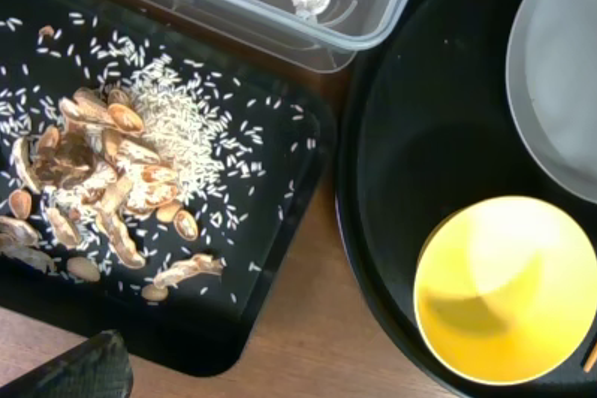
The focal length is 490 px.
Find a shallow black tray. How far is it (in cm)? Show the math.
Pixel: (186, 332)
Edges: (39, 318), (147, 20)
Size in the image = √((147 - 39)² + (318 - 20)²) = 317 px
Actual size ≈ 19.5 cm
Distance = focal length × actual size / size in the image = 490 × 19.5 / 317 = 30.1 cm
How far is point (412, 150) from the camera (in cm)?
33.3
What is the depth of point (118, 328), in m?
0.307
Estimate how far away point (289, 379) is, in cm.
34.1
